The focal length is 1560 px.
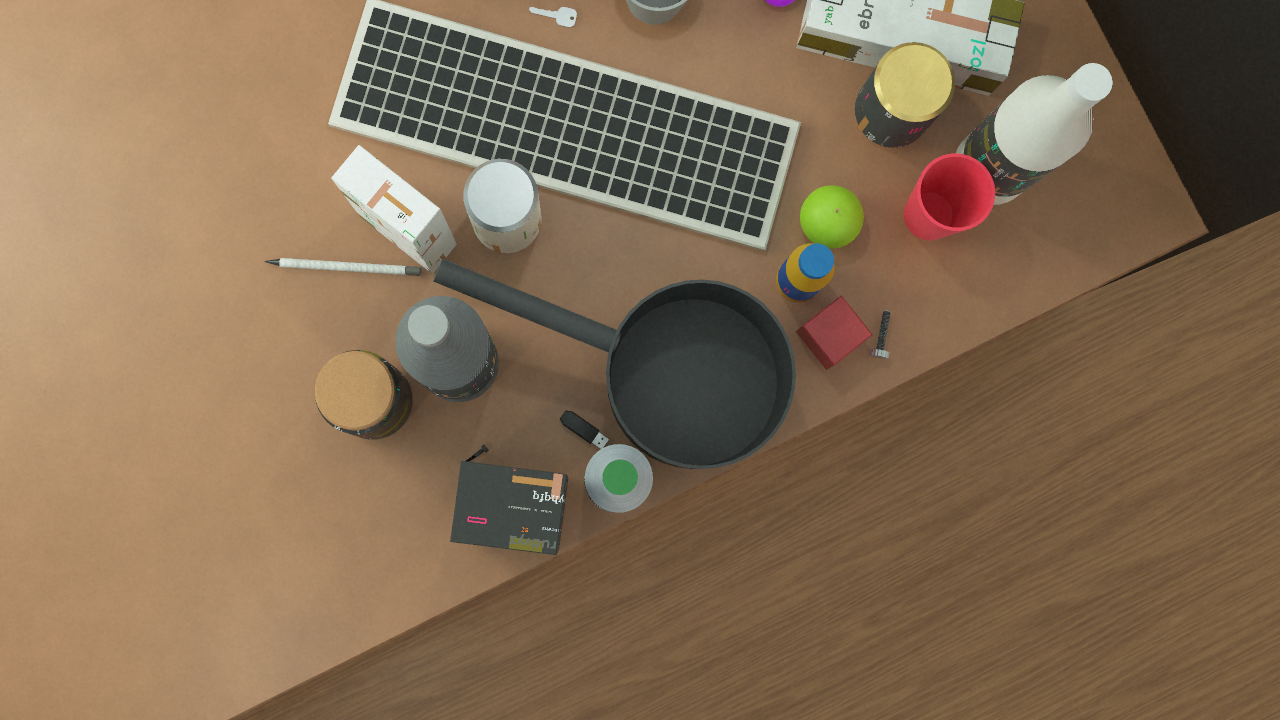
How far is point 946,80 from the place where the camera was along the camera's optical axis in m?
1.41

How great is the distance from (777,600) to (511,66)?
2.962ft

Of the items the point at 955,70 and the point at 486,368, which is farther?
the point at 955,70

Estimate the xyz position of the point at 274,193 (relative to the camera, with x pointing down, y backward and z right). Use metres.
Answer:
(-0.159, -1.486, -0.349)

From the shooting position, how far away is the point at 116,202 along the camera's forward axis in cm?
148.0

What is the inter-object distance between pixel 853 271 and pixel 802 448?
0.64 meters

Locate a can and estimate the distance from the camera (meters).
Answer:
[503, 205], 1.370 meters

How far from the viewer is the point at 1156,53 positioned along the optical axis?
1540 mm

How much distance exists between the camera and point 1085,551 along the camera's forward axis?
2111mm

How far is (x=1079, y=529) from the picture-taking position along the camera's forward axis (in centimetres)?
211.3

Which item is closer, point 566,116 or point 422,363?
point 422,363

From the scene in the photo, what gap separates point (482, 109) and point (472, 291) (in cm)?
21.4

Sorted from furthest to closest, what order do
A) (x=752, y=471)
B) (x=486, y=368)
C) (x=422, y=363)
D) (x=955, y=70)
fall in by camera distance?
(x=752, y=471)
(x=955, y=70)
(x=486, y=368)
(x=422, y=363)

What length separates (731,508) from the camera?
2098mm

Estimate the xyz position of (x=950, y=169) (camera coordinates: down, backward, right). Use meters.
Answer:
(-0.176, -1.437, 0.287)

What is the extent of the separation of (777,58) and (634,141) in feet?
0.54

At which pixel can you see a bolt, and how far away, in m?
(882, 338), 1.482 m

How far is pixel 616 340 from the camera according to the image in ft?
4.56

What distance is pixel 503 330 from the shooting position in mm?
1482
